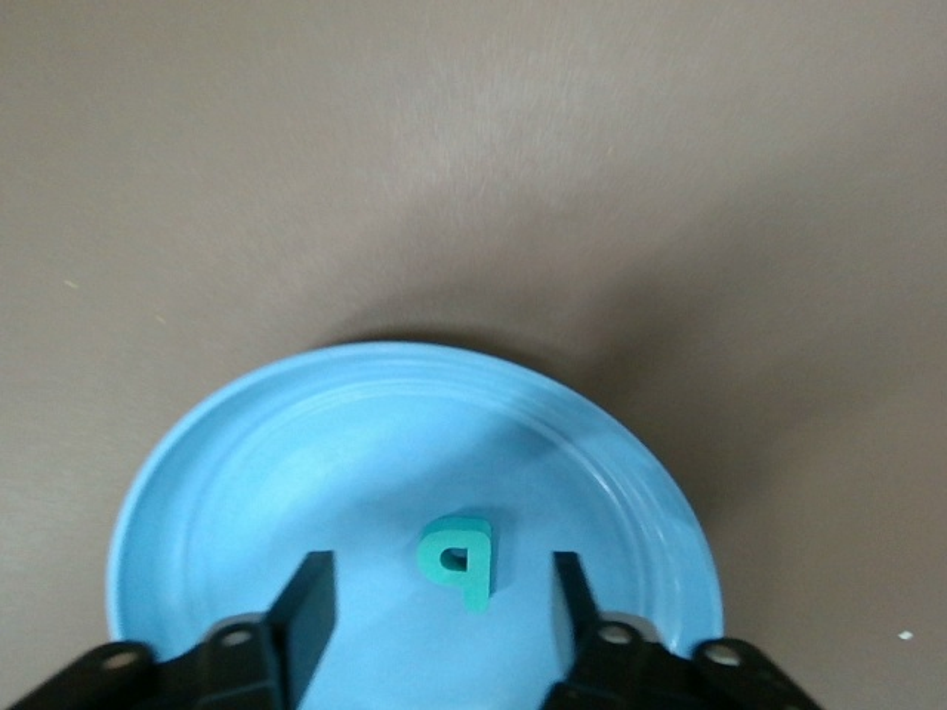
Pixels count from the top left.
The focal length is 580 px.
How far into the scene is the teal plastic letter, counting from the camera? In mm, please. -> about 195 millimetres
